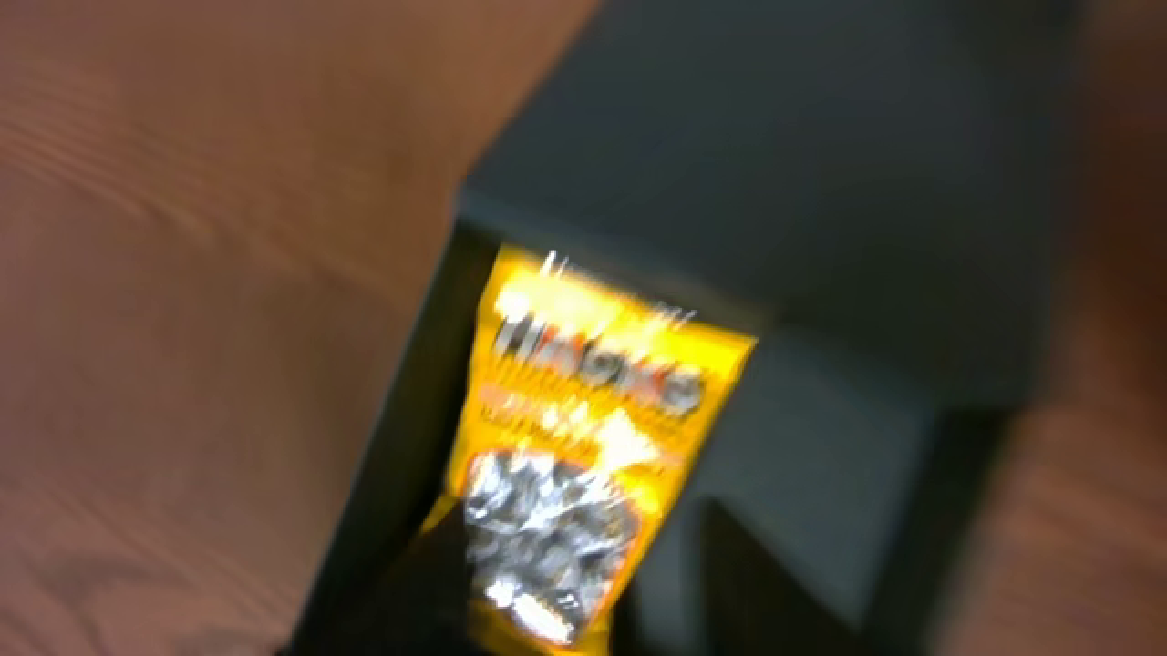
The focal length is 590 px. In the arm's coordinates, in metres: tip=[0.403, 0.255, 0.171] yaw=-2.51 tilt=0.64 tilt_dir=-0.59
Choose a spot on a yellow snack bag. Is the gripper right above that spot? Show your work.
Yellow snack bag: at (602, 374)
Spot straight below the gripper: (672, 471)
Error right in the picture ≈ -0.028 m
Error up in the picture ≈ 0.039 m
Picture right, in the arm's axes = (cos(yaw), sin(yaw)) = (cos(-2.51), sin(-2.51)) = (-0.807, -0.590)
Picture up, in the arm's axes = (-sin(yaw), cos(yaw)) = (0.590, -0.807)
Move = error right * picture right + error up * picture up = -0.028 * (-0.807, -0.590) + 0.039 * (0.590, -0.807) = (0.046, -0.015) m
Target = tip + move = (0.403, 0.255) + (0.046, -0.015) = (0.449, 0.240) m
Distance to move = sqrt(0.046^2 + (-0.015)^2) = 0.048 m
Lined up (within 0.02 m)? 0.048 >= 0.02, so no
